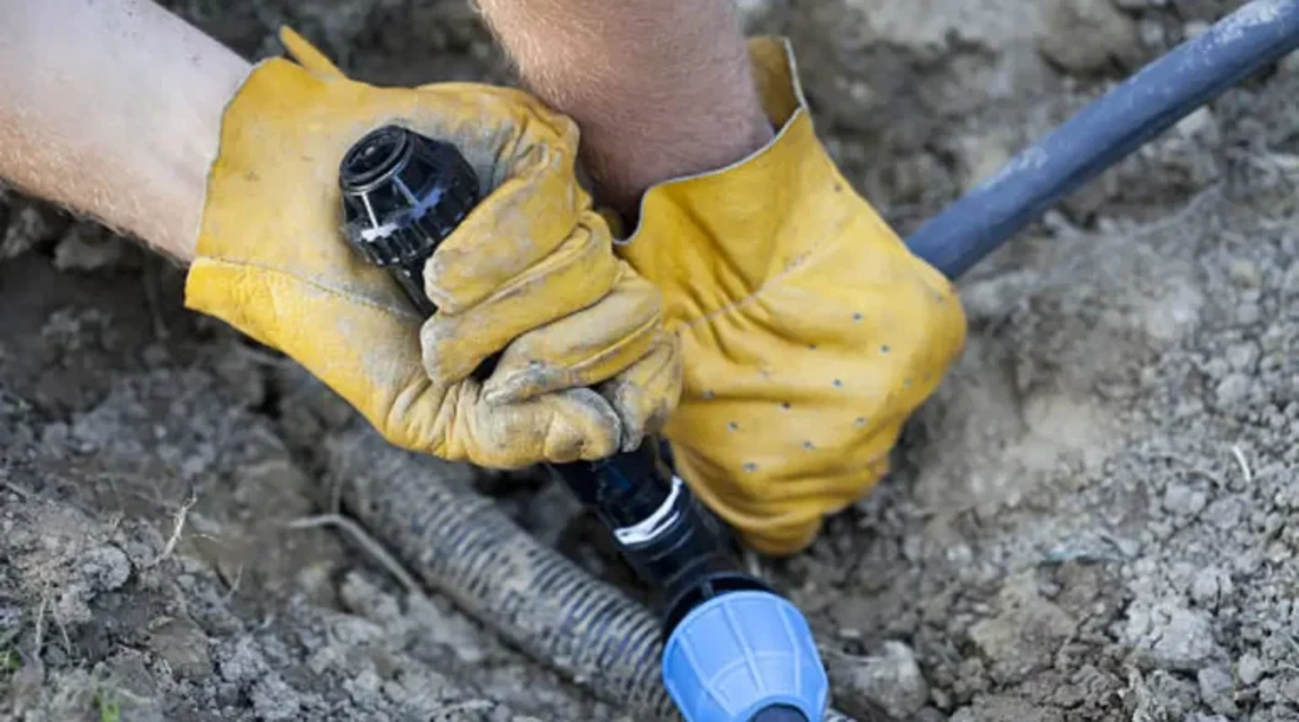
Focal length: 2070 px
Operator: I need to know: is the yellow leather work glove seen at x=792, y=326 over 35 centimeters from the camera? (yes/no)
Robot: Yes.
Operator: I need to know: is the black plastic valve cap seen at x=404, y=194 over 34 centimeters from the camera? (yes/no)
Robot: Yes.
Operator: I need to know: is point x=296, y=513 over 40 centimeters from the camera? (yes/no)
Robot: Yes.
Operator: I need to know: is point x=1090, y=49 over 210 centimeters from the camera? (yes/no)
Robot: No.
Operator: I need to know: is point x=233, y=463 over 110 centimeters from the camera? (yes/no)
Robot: No.
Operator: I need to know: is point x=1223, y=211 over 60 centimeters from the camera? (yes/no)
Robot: Yes.
